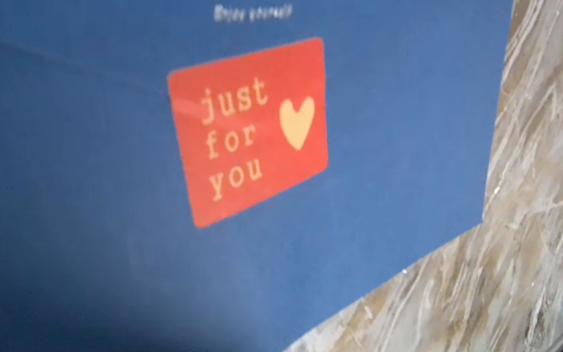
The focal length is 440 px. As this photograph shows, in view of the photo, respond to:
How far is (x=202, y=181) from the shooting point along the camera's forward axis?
8.2 centimetres

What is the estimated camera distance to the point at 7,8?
2.14 inches

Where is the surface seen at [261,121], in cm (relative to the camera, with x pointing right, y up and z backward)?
(-0.4, 1.0, -8.8)

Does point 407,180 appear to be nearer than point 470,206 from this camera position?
Yes

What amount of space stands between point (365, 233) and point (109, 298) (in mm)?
73

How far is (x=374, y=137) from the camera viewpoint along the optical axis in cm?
11.5

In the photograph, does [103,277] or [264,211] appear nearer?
[103,277]

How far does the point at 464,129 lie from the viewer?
5.87 inches

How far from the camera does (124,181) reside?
2.80 inches

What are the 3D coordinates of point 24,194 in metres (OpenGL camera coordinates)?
(-0.038, -0.003, -0.061)

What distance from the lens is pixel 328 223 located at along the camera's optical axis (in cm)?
11.0

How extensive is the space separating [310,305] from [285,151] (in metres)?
0.042

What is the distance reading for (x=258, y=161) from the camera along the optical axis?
9.0 centimetres

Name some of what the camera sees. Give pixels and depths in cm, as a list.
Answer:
- red sticker [245,131]: 8.6 cm

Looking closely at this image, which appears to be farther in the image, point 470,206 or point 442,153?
point 470,206

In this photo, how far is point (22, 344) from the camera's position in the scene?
0.212ft

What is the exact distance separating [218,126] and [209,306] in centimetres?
3.5
